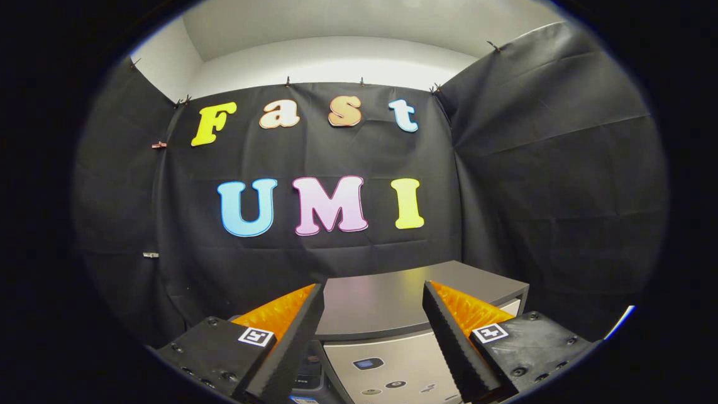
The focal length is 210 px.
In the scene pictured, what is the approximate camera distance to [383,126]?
115.8cm

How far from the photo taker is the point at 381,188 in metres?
1.081

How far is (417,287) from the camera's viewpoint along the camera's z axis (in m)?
0.391

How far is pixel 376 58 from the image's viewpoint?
1317mm

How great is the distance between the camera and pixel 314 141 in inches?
41.73

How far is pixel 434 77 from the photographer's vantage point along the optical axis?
4.463ft

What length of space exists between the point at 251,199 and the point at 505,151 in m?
1.222

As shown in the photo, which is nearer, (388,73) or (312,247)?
(312,247)

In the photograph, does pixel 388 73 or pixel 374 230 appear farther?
pixel 388 73

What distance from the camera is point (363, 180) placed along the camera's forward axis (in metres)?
1.070

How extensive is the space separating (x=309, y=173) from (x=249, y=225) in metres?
0.426

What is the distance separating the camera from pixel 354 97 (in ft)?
3.828

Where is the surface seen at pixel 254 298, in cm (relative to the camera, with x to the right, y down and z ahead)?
(-54.2, 55.6, 83.9)

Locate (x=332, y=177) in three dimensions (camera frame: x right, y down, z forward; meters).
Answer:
(-0.134, -0.141, 1.040)

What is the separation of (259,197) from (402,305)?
88.2 centimetres

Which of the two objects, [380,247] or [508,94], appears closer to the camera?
[508,94]

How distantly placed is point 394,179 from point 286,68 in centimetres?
125.3
